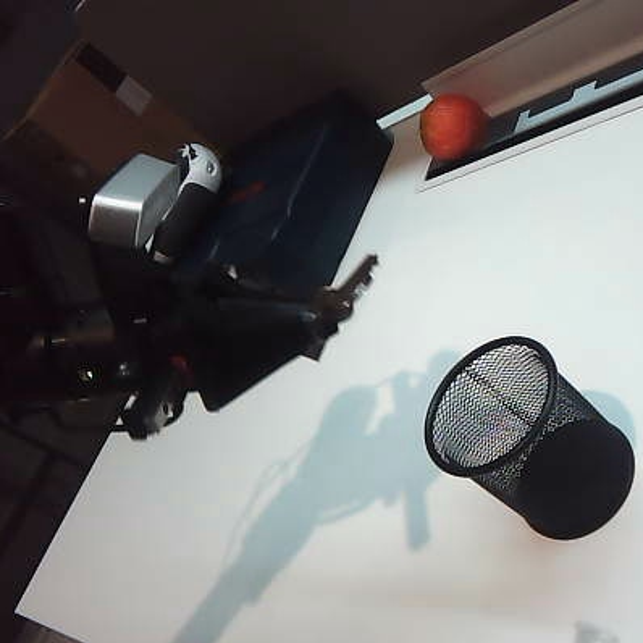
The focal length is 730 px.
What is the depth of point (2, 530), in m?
2.585
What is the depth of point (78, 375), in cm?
40.9
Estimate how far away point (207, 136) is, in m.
1.091
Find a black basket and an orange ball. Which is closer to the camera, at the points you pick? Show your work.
Black basket: at (579, 467), depth ≈ 41.9 cm
Orange ball: at (453, 121), depth ≈ 77.5 cm
Compare the depths: 41.9 < 77.5
Closer to the camera: black basket
